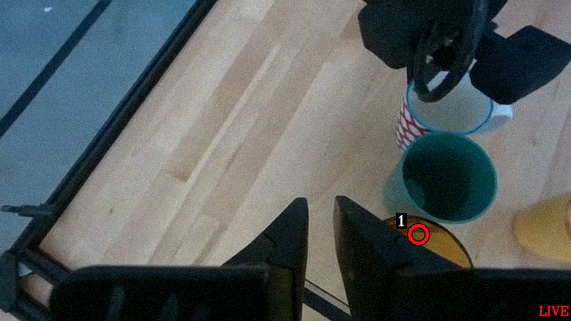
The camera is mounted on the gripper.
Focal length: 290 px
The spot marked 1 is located 18 centimeters from the end effector's fingertips.
